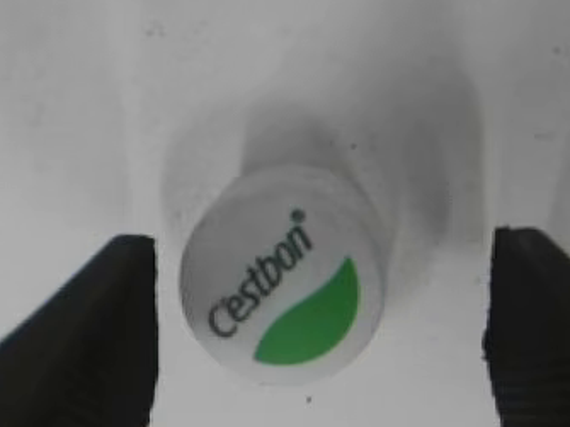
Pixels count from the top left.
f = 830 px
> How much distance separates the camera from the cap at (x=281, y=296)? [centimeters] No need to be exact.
12 cm
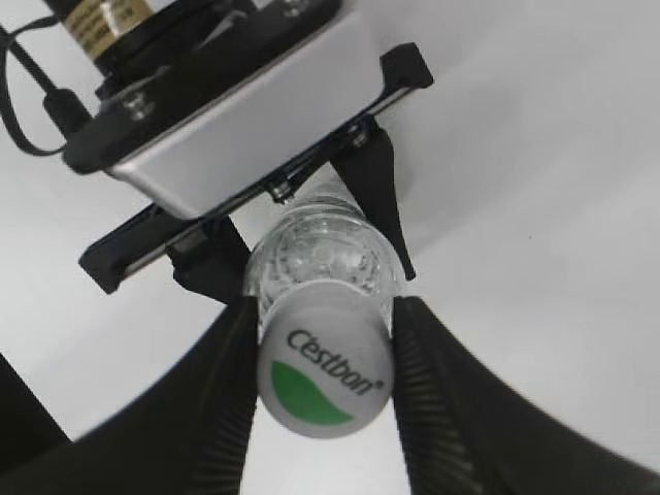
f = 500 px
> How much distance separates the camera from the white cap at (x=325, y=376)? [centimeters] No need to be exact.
10 cm
